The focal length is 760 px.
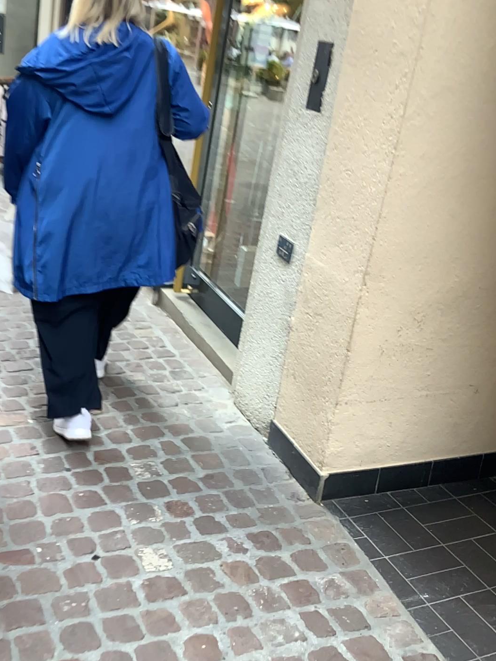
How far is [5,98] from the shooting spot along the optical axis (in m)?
2.42

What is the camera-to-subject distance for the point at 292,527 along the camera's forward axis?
2254 mm

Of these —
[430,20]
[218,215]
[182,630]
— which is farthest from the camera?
[218,215]

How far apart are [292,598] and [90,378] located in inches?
41.3

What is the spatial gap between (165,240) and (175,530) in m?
0.98

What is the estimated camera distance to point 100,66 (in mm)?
2322

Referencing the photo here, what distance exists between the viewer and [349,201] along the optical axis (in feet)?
7.50

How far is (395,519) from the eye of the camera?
7.71 feet

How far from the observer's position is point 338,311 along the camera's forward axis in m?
2.33

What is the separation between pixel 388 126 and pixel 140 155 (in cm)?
81

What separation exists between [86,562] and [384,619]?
78 cm

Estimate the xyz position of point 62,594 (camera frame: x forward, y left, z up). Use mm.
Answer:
(1846, 458, -651)

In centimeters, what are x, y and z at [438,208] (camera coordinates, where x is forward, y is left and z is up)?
(215, -53, 34)

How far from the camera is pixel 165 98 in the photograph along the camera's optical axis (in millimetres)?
2420

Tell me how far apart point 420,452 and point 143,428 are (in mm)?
970

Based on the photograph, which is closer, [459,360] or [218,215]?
[459,360]

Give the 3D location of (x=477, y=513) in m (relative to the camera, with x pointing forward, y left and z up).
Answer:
(2.41, -0.72, -0.58)

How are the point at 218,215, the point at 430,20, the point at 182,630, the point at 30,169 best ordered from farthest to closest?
the point at 218,215, the point at 30,169, the point at 430,20, the point at 182,630

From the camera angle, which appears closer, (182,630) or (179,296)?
(182,630)

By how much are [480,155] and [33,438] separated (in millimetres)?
1671

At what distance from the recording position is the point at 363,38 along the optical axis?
2.07 m

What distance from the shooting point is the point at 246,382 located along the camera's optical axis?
9.27ft
